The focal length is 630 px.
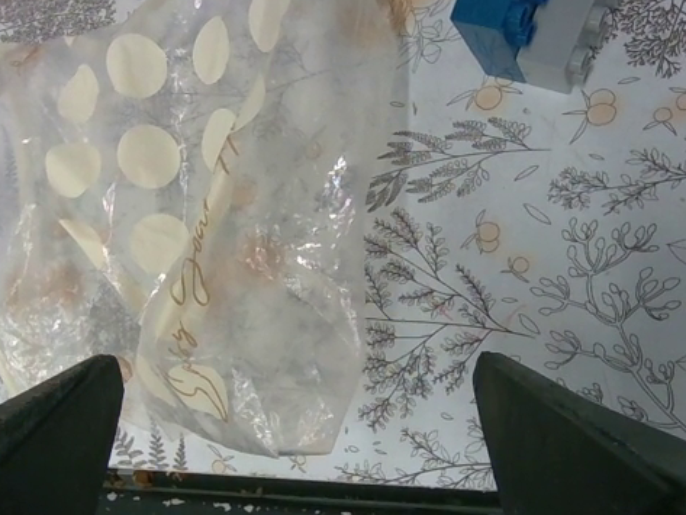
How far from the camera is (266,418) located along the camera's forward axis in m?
0.23

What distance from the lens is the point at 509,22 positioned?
230mm

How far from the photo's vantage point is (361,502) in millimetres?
303

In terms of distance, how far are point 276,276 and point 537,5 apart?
0.462 feet

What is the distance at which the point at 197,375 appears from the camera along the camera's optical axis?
0.775ft

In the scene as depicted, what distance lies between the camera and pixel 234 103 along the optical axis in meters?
0.27

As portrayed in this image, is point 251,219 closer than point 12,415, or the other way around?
point 12,415

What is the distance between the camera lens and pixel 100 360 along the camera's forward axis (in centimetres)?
13.3

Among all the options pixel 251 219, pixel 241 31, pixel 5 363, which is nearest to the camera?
pixel 251 219

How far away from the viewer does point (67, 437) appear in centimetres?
11.2

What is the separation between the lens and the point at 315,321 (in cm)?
24.4

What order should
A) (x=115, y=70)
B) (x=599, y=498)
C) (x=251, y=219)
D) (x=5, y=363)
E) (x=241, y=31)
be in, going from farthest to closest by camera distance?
(x=5, y=363) > (x=115, y=70) > (x=241, y=31) > (x=251, y=219) > (x=599, y=498)

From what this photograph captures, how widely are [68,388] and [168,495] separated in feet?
0.87

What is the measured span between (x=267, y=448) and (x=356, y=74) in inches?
5.87

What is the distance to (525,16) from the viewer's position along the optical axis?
0.23 m

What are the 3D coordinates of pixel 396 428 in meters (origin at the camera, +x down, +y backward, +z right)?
(0.082, -0.297, 0.025)

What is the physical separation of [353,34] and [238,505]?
0.24 m

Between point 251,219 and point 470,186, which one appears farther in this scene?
point 470,186

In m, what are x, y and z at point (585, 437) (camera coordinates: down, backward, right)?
(0.027, -0.095, 0.036)

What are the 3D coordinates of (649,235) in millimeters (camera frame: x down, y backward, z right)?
(-8, -260, 122)

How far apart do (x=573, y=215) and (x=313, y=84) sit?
12.2cm

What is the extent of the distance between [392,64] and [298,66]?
6.1 cm

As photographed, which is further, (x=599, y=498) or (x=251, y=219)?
(x=251, y=219)
